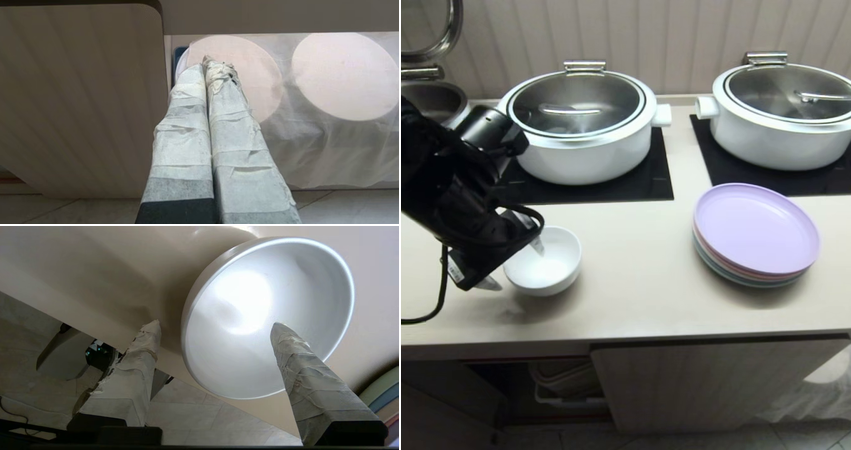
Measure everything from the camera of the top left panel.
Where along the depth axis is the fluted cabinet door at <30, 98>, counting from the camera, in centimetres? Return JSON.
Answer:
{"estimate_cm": 46.1}
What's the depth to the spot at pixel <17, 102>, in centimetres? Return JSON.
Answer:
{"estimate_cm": 47.3}
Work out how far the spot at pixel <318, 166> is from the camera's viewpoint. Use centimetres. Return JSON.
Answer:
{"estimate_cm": 81.6}
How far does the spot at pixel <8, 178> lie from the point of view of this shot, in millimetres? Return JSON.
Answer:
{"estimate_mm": 999}
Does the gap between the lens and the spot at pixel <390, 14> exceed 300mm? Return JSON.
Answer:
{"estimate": true}
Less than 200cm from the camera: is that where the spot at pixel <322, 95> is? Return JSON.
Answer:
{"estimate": true}
